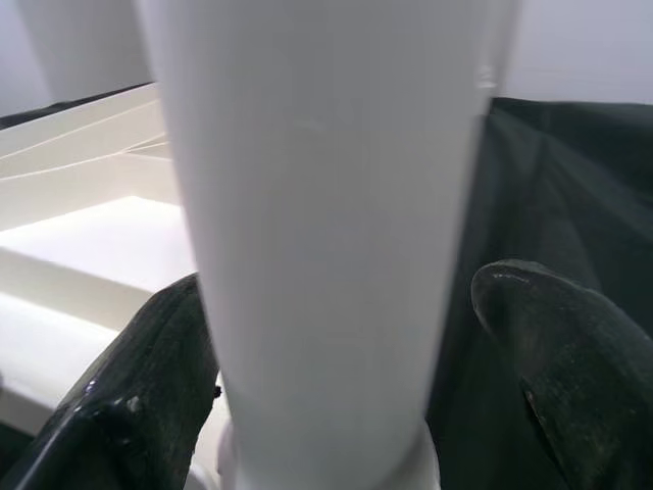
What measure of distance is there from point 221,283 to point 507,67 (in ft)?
1.593

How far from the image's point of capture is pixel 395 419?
6.7 centimetres

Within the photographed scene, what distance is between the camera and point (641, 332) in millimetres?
63

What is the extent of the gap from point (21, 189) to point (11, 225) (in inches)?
0.93

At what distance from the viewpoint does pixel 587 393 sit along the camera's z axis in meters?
0.062

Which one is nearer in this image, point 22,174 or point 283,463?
point 283,463

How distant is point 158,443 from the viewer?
0.061 m

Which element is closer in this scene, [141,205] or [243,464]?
[243,464]

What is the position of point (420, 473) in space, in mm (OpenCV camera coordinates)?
(19, 46, 80)

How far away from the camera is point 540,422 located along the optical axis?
0.076 m

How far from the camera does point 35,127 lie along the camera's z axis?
0.342m

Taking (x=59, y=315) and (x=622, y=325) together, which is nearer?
(x=622, y=325)

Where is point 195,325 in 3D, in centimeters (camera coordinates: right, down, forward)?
(-2.2, 1.4, 7.1)

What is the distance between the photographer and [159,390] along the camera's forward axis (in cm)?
6.1

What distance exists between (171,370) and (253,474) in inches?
1.16

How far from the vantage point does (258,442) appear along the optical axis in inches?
2.92

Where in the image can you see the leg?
(327,204)

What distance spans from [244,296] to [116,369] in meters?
0.021
